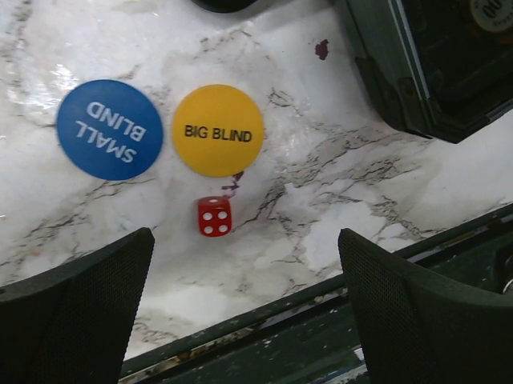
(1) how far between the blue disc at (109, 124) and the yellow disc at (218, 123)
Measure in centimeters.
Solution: 5.3 centimeters
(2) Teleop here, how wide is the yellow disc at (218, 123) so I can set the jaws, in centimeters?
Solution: 4.7 centimeters
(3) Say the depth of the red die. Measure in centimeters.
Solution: 16.3 centimeters
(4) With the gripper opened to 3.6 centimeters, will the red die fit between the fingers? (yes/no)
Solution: Yes
